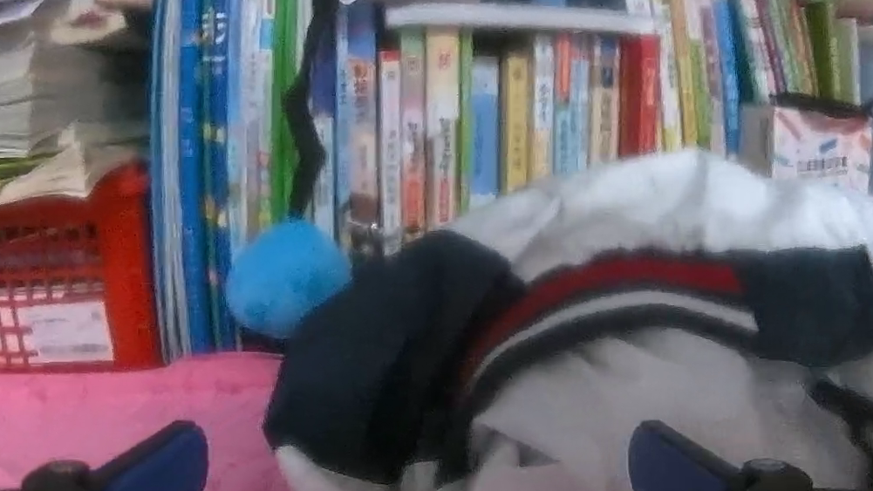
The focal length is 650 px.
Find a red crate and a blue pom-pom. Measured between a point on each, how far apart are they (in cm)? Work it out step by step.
Red crate: at (42, 283), depth: about 37.6 cm
Blue pom-pom: at (289, 268), depth: about 37.8 cm
Offset in the image plane: about 17.2 cm
Depth offset = 37.8 - 37.6 = 0.2 cm
Distance = sqrt(offset in the image plane^2 + depth offset^2) = sqrt(17.2^2 + 0.2^2) = 17.2 cm
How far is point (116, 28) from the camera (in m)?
0.35
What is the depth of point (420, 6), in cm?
41.1
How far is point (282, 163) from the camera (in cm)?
40.9
